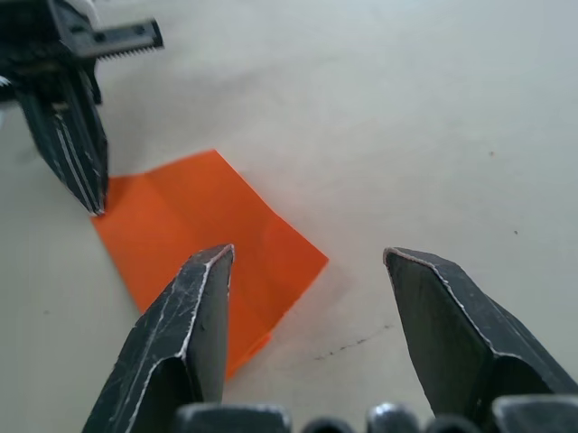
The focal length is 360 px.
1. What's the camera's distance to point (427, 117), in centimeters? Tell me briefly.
In camera coordinates, point (427, 117) has a depth of 18.0 centimeters.
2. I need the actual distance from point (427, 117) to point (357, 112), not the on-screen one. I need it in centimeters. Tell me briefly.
The segment joining point (427, 117) and point (357, 112) has a length of 3.6 centimeters.
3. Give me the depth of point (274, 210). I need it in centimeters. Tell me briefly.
Point (274, 210) is at a depth of 17.0 centimeters.
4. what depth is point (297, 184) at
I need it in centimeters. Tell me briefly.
The camera sees point (297, 184) at a depth of 17.5 centimeters.
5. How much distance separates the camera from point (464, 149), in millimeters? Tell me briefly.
From the viewpoint of this photo, point (464, 149) is 168 millimeters away.
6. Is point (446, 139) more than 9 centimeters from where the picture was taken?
Yes
